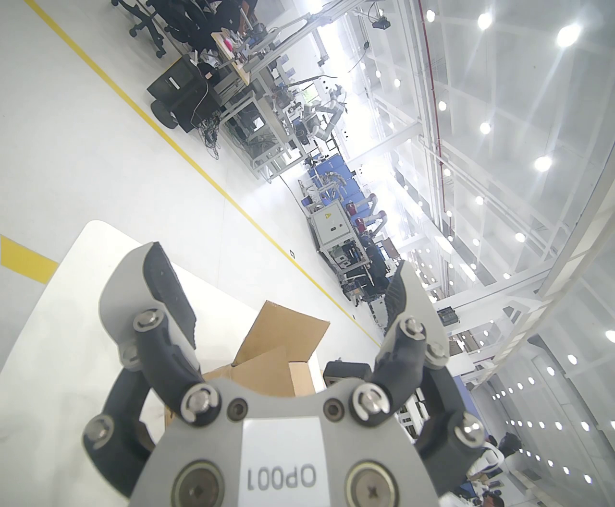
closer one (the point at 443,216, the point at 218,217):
point at 218,217
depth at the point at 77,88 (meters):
1.26
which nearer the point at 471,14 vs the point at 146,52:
point at 146,52
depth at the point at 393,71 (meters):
5.50
